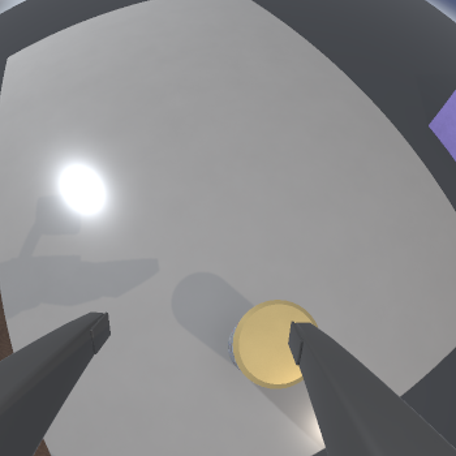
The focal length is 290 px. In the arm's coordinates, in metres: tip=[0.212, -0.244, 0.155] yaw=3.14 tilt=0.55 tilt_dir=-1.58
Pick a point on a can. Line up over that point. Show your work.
Can: at (267, 344)
Spot straight below the gripper: (210, 341)
Error right in the image ≈ 0.044 m
Error up in the image ≈ -0.004 m
Image right, in the arm's axes = (cos(yaw), sin(yaw)) = (cos(3.14), sin(3.14)) = (-1.000, 0.002)
Image up, in the arm's axes = (-sin(yaw), cos(yaw)) = (-0.002, -1.000)
Move = error right · image right + error up · image up = 0.044 · (-1.000, 0.002) + (-0.004) · (-0.002, -1.000) = (-0.044, 0.004) m
Goal = tip + move = (0.212, -0.244) + (-0.044, 0.004) = (0.168, -0.240) m
Length of the move = √((-0.044)² + 0.004²) = 0.044 m
Lined up already (within 0.02 m)? 0.044 ≥ 0.02, so no
